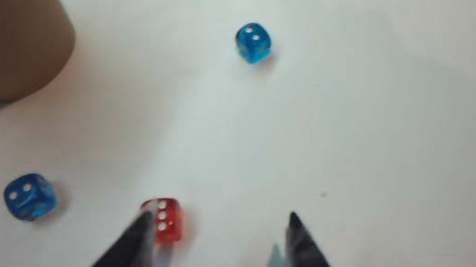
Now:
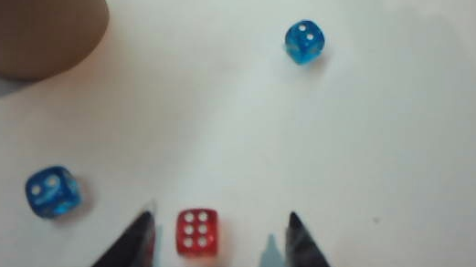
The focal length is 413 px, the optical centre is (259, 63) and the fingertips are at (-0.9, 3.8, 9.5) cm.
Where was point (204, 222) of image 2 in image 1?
[163, 209]
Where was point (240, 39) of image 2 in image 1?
[196, 45]
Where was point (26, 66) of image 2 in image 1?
[0, 87]
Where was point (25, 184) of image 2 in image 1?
[3, 191]
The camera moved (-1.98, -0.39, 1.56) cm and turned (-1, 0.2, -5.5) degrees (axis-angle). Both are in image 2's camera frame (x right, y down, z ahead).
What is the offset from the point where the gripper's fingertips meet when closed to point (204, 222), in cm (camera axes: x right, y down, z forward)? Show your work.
In image 1: (163, 209)
Lens distortion: small
Corrected for the turn = (163, 209) rotated by (1, -0.2, 5.5) degrees = (149, 191)
Shift in x = 149 - 204 = -55 px
Pixels from centre = 149 - 259 = -110 px
Depth = (focal length * move right - pixels from centre * move ahead) / shift = (413 * (-1.98) - (-110) * 1.56) / (-55) = (-817.74 - (-171.6)) / (-55) = -646.14 / (-55) = 11.7 cm
Right of the camera = (x - centre x) * depth / focal length = (204 - 259) * 11.7 / 413 = -1.6 cm
Down from the camera = (y - centre y) * depth / focal length = (222 - 63) * 11.7 / 413 = 4.5 cm
From the fingertips = (right, down, depth) - fingertips = (-1.6, 4.5, 11.7) - (-0.9, 3.8, 9.5) = (-0.7, 0.7, 2.2) cm
Between the fingers? no
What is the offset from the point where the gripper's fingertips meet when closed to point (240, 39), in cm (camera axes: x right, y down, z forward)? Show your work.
In image 1: (196, 45)
Lens distortion: small
Corrected for the turn = (196, 45) rotated by (1, -0.2, 5.5) degrees = (197, 32)
Shift in x = 197 - 240 = -43 px
Pixels from centre = 197 - 259 = -62 px
Depth = (focal length * move right - pixels from centre * move ahead) / shift = (413 * (-1.98) - (-62) * 1.56) / (-43) = (-817.74 - (-96.72)) / (-43) = -721.02 / (-43) = 16.8 cm
Right of the camera = (x - centre x) * depth / focal length = (240 - 259) * 16.8 / 413 = -0.8 cm
Down from the camera = (y - centre y) * depth / focal length = (39 - 63) * 16.8 / 413 = -1.0 cm
From the fingertips = (right, down, depth) - fingertips = (-0.8, -1.0, 16.8) - (-0.9, 3.8, 9.5) = (0.1, -4.8, 7.3) cm
Between the fingers? no
